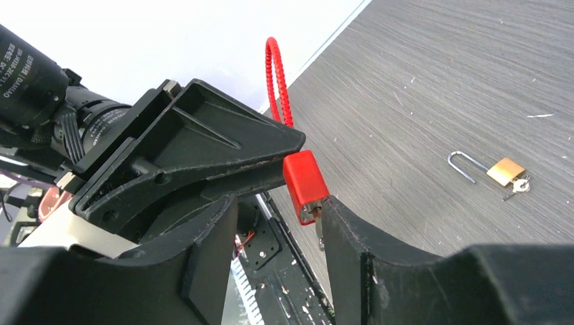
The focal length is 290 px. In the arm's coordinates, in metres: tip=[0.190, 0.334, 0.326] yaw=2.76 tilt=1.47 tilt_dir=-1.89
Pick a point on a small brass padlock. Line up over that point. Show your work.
Small brass padlock: pixel (507, 170)
Spot straight below the gripper: (424, 291)
Gap right in the picture ~ 0.131 m
Gap up in the picture ~ 0.119 m
Picture right, in the arm's axes = (cos(yaw), sin(yaw)) = (cos(2.76), sin(2.76)) = (-0.928, 0.372)
Picture up, in the arm's axes = (-sin(yaw), cos(yaw)) = (-0.372, -0.928)
Move = gap right * picture right + gap up * picture up = 0.131 * (-0.928, 0.372) + 0.119 * (-0.372, -0.928) = (-0.166, -0.062) m
Target = tip + move = (0.190, 0.334) + (-0.166, -0.062) = (0.024, 0.272) m
Distance to move = sqrt((-0.166)**2 + (-0.062)**2) = 0.177 m
Lined up before moving (within 0.02 m)? 0.177 >= 0.02, so no
